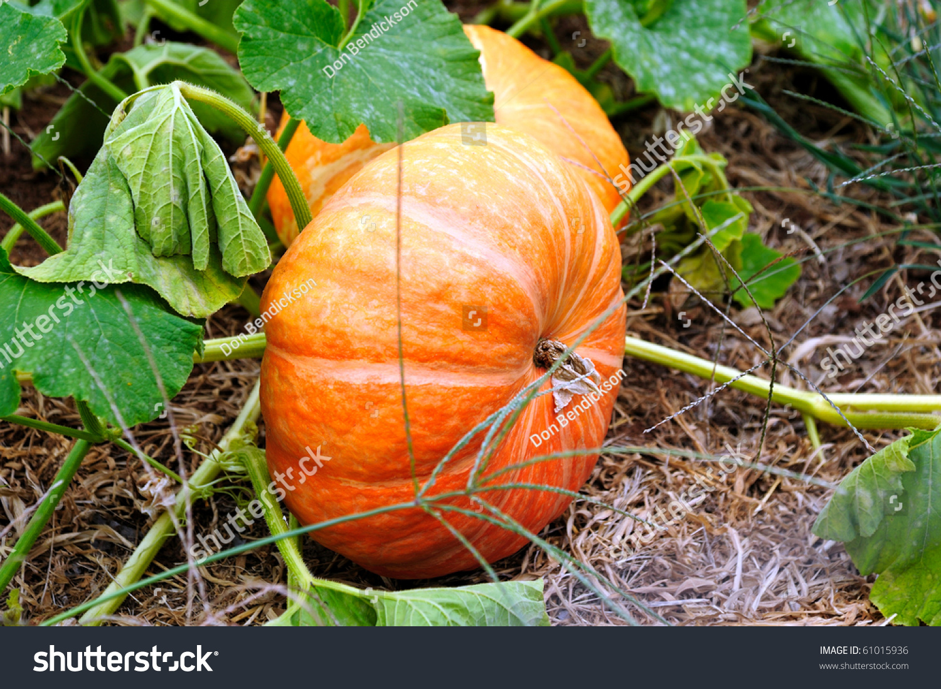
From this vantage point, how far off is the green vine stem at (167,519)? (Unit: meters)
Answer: Approximately 1.101 m.
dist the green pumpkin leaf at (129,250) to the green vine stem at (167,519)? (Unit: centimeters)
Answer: Approximately 25.2 cm.
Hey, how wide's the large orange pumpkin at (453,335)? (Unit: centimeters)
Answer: Approximately 29.2 cm.
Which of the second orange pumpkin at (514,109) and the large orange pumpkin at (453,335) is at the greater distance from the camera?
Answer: The second orange pumpkin.
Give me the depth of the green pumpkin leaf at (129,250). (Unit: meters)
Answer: Approximately 0.988 m.
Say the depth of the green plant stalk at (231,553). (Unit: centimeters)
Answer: Approximately 89.3 cm.
